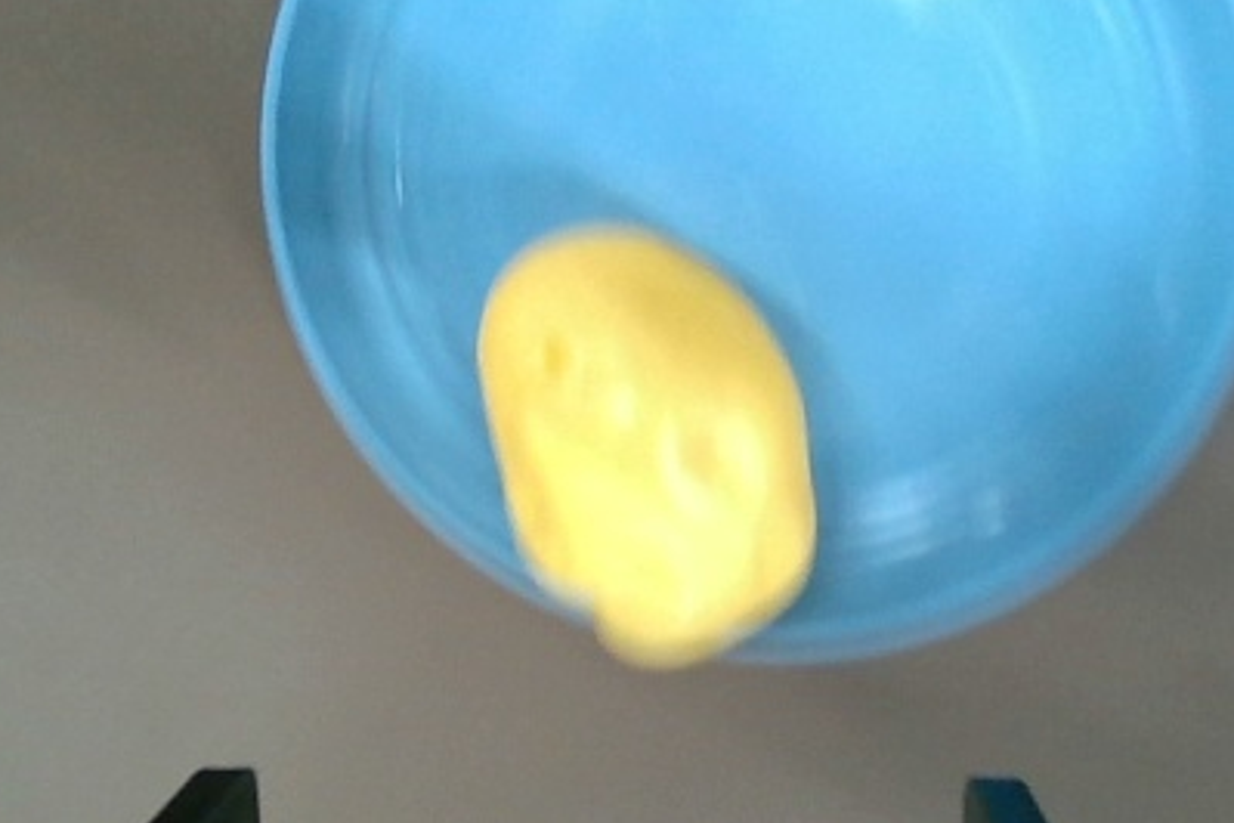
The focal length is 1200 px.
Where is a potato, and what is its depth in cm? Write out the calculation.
Location: (647, 437)
Opposite edges: (604, 227), (700, 659)
Size in the image = √((700 - 604)² + (659 - 227)²) = 443 px
Physical size ≈ 9.2 cm
Depth = focal length × physical size / size in the image = 1200 × 9.2 / 443 = 24.9 cm
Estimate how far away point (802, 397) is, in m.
0.266
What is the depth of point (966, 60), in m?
0.235
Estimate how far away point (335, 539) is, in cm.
30.2
